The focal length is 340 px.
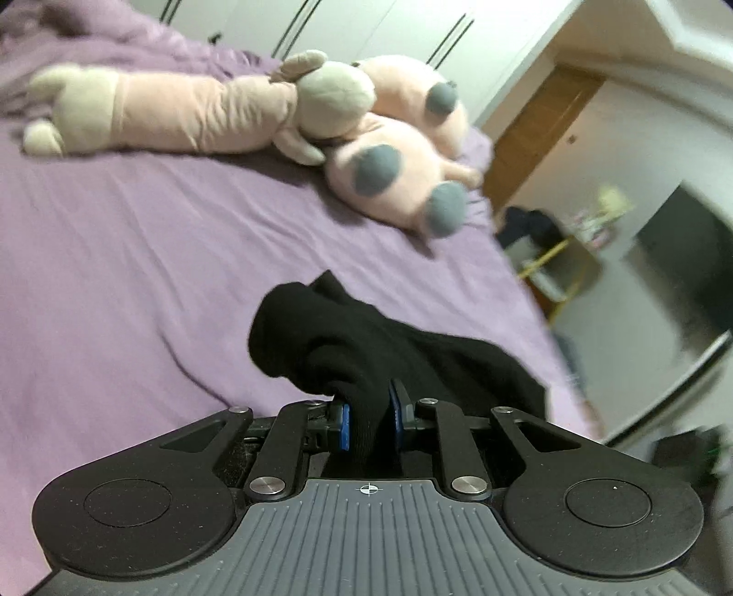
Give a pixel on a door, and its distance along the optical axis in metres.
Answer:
(541, 137), 2.859 metres

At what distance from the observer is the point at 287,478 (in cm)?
6.3

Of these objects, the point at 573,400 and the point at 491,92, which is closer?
the point at 573,400

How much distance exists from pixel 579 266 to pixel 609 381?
872mm

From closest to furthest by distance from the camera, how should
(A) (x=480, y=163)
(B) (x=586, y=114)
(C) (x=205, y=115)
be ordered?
(C) (x=205, y=115) → (A) (x=480, y=163) → (B) (x=586, y=114)

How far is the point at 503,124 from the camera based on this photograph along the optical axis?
11.013 ft

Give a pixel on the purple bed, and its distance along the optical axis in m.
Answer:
[137, 257], 0.308 m

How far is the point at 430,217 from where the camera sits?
0.635 m

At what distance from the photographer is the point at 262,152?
2.050ft

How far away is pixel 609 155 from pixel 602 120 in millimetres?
445

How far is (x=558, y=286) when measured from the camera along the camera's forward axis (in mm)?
2220

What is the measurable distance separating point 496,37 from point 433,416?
7.456 ft

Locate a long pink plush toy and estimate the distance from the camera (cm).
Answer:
(192, 110), 44.1 cm

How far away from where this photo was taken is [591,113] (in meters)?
2.287

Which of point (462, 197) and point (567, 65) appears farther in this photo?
point (567, 65)

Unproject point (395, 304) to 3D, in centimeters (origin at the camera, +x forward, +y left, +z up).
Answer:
(49.9, -4.0, -0.1)

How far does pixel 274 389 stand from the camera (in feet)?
0.989

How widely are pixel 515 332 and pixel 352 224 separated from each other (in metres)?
0.393

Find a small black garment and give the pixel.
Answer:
[366,339]

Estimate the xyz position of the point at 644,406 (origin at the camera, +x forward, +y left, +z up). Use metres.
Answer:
(1.358, -1.513, -0.559)

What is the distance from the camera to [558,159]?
2.604 metres
